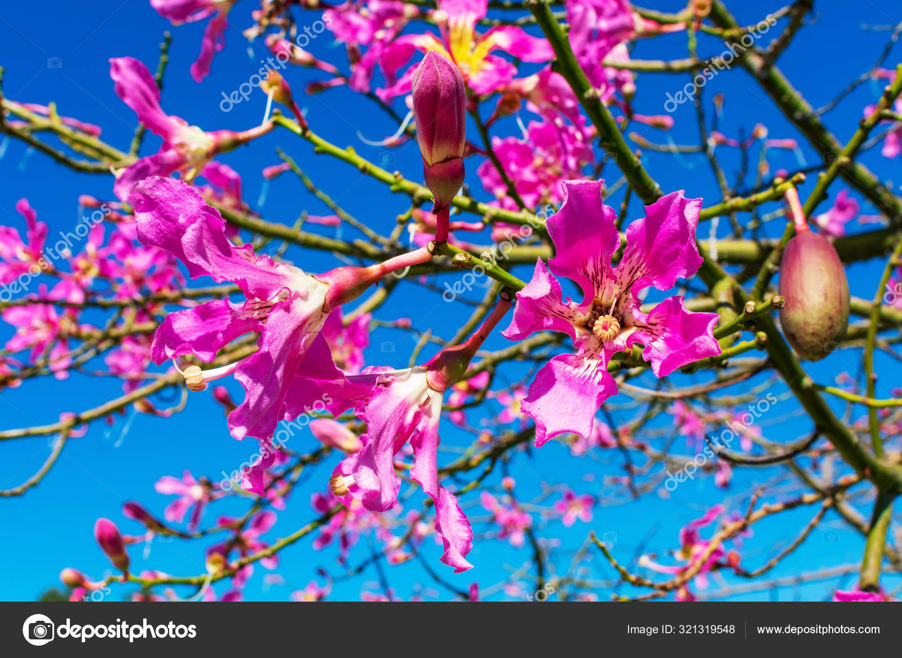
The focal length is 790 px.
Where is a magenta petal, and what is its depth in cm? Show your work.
Pixel: (440, 494)
Opposite edges: (430, 391), (459, 572)
Span in pixels = sqrt((459 - 430)^2 + (572 - 391)^2) = 183 px
Actual span: about 7.9 cm
Distance from the camera = focal length * actual span / span in pixels = 790 * 7.9 / 183 = 34.1 cm
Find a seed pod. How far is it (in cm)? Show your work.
Pixel: (813, 296)
Opposite edges: (809, 231), (816, 360)
Span in pixels = sqrt((816 - 809)^2 + (360 - 231)^2) = 129 px
Actual span: about 5.9 cm
Distance from the camera = focal length * actual span / span in pixels = 790 * 5.9 / 129 = 36.1 cm
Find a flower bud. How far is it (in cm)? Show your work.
Pixel: (440, 124)
Opposite edges: (433, 51), (446, 206)
Span in pixels = sqrt((446 - 433)^2 + (206 - 51)^2) = 156 px
Actual span: about 6.3 cm
Distance from the camera = focal length * actual span / span in pixels = 790 * 6.3 / 156 = 31.9 cm
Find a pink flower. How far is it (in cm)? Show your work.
Pixel: (261, 312)
Opposite edges: (136, 185), (345, 407)
Span in pixels = sqrt((345 - 136)^2 + (407 - 185)^2) = 305 px
Actual span: about 12.8 cm
Distance from the camera = focal length * actual span / span in pixels = 790 * 12.8 / 305 = 33.2 cm
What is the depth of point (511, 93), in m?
0.54
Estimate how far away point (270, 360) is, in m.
0.31
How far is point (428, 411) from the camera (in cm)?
35.3
